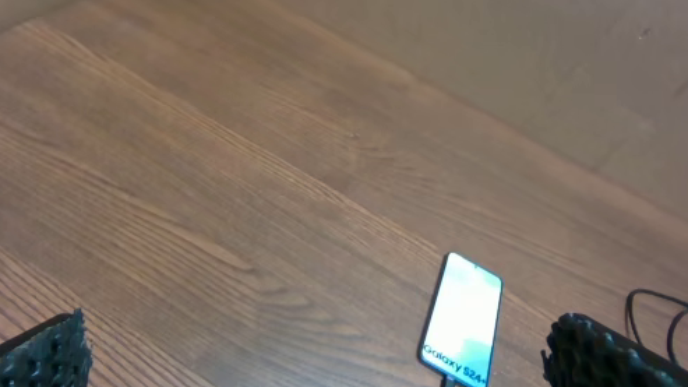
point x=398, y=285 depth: 52.7 cm.
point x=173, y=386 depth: 37.3 cm.
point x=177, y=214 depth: 47.8 cm.
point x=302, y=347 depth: 43.7 cm.
